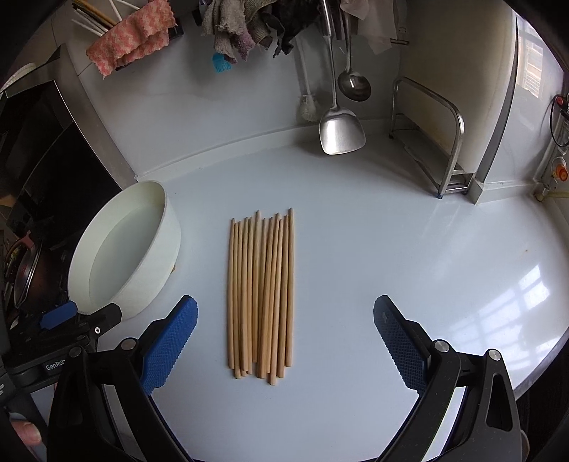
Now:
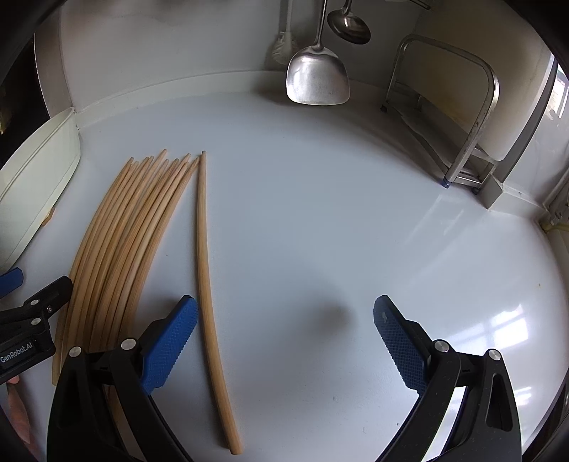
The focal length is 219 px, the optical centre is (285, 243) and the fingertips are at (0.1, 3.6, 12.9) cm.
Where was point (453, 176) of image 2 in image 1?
[443, 190]
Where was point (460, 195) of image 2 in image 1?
[452, 199]
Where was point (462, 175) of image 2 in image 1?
[450, 187]
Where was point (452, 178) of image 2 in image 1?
[443, 192]
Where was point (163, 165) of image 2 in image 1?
[264, 223]
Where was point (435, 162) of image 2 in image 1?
[430, 180]
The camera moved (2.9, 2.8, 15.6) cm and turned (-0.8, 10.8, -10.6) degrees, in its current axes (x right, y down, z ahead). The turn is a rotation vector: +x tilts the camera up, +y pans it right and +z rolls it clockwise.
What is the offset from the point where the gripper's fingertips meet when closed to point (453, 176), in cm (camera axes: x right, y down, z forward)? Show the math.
Same point in image 1: (443, 190)
Lens distortion: too large to triangulate
Depth ≈ 19.1 cm
Right of the camera ≈ 19.5 cm
Down from the camera ≈ -7.8 cm
From the fingertips = (right, down, depth) − fingertips = (19.5, -7.8, 19.1) − (0.1, 3.6, 12.9) = (19.4, -11.4, 6.2) cm
Between the fingers? no
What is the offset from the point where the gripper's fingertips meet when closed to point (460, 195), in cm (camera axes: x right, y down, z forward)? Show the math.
Same point in image 1: (452, 199)
Lens distortion: too large to triangulate
Depth ≈ 20.5 cm
Right of the camera ≈ 21.8 cm
Down from the camera ≈ -6.0 cm
From the fingertips = (right, down, depth) − fingertips = (21.8, -6.0, 20.5) − (0.1, 3.6, 12.9) = (21.7, -9.6, 7.6) cm
Between the fingers? no
